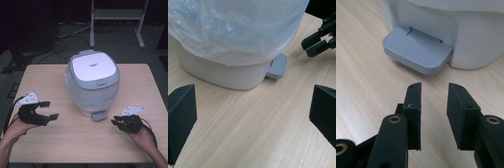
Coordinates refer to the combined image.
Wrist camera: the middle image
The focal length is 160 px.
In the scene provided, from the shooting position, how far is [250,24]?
16.7 cm

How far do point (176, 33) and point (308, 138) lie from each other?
0.243 meters

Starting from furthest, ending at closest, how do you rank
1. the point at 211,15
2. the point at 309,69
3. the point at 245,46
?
1. the point at 309,69
2. the point at 245,46
3. the point at 211,15

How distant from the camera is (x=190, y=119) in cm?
8.8

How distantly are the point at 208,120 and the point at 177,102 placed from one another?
0.603ft

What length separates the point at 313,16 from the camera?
55.7cm

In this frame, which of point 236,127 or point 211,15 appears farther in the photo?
point 236,127

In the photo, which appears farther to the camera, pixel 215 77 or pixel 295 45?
pixel 295 45

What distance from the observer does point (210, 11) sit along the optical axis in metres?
0.153

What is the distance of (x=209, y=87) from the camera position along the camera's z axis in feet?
0.946

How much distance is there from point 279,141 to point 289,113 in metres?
0.056

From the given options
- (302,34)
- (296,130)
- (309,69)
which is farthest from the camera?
(302,34)

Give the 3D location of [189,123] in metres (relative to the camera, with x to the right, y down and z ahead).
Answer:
(-0.035, 0.022, 0.086)

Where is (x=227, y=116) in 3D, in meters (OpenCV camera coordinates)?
(-0.040, 0.053, 0.258)

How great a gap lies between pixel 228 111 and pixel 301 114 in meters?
0.128

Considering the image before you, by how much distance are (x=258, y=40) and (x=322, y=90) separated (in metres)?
0.112

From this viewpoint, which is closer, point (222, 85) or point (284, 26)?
point (284, 26)

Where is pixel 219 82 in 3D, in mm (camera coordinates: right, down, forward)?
(-59, -3, 282)

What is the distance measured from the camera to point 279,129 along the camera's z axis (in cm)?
26.1

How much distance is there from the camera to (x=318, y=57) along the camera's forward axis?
0.410 m

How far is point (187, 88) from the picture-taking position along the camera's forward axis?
8.8 centimetres

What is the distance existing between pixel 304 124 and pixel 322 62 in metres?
0.187

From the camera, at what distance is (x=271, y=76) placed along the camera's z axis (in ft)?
1.004
